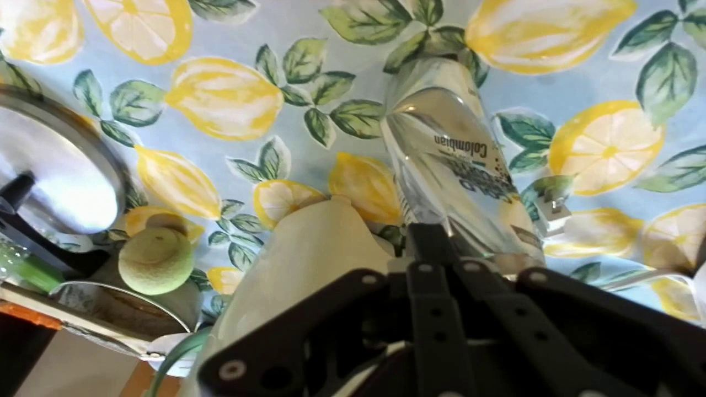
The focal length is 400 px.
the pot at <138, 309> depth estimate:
0.549 m
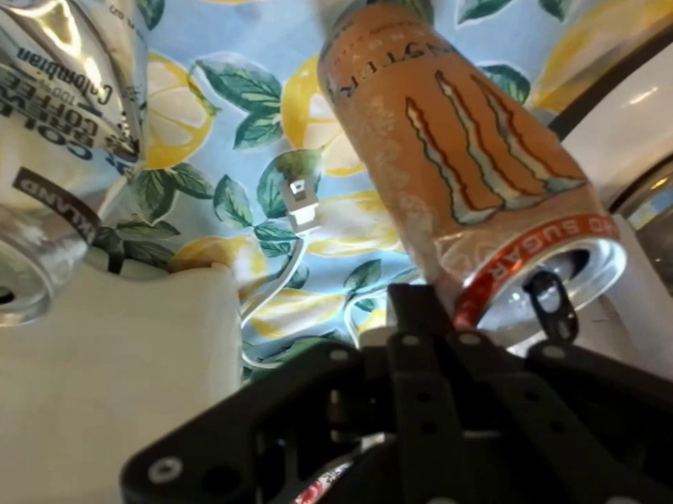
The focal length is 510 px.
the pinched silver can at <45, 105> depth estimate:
0.170 m
